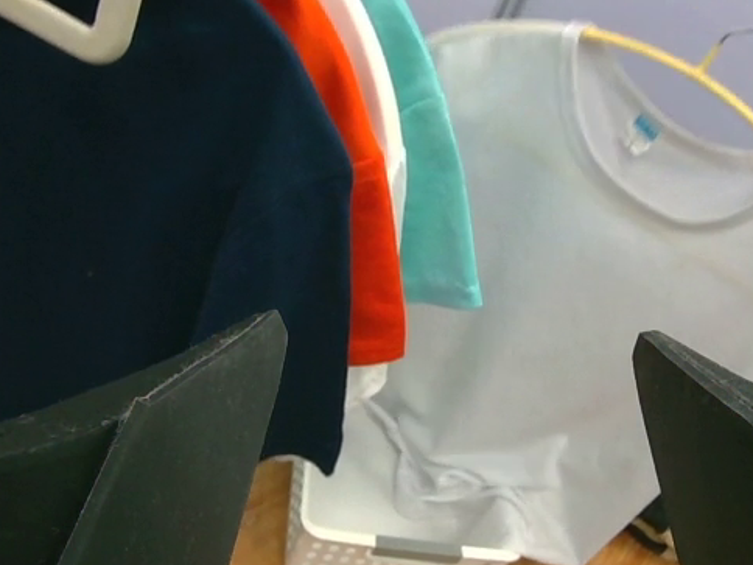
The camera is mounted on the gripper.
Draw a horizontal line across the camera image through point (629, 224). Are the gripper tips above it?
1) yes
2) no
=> 2)
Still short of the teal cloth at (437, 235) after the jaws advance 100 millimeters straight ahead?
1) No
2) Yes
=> 2)
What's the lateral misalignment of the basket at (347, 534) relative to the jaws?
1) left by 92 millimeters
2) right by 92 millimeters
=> 1)
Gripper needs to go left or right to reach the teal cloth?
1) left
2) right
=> 1)
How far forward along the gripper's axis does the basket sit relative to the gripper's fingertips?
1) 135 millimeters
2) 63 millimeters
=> 2)
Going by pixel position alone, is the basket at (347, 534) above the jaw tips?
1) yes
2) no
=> 2)
